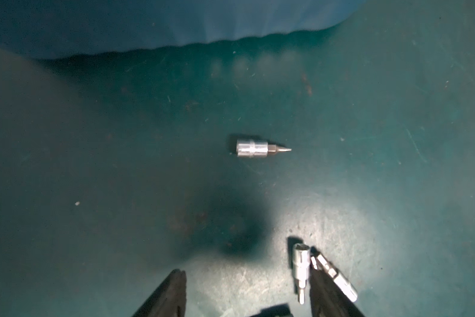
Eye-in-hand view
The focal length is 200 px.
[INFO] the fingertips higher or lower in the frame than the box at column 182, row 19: lower
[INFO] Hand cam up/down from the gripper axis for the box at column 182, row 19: up
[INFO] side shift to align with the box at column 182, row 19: 29 millimeters left
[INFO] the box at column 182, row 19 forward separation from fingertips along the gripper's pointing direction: 41 millimeters
